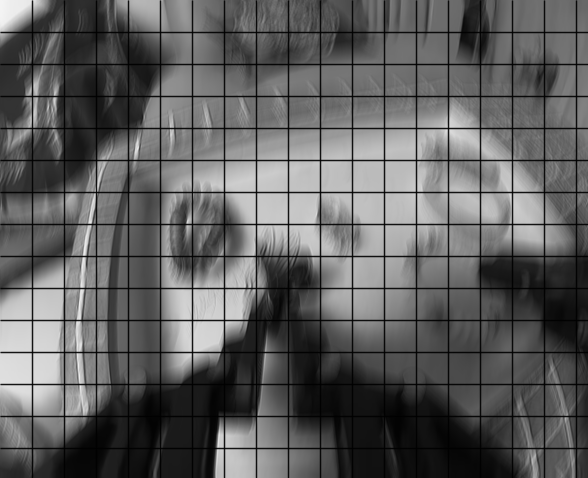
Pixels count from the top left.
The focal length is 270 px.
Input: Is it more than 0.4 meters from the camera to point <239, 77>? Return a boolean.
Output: true
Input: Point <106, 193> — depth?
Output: around 0.200 meters
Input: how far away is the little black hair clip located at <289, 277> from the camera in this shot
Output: around 0.129 meters
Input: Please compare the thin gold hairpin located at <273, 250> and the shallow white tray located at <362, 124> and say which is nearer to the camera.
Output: the thin gold hairpin
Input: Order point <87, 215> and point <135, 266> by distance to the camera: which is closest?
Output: point <135, 266>
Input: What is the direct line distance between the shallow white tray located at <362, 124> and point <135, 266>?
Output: around 0.196 meters
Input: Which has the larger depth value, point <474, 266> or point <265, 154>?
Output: point <265, 154>
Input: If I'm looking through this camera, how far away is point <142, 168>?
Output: around 0.172 meters
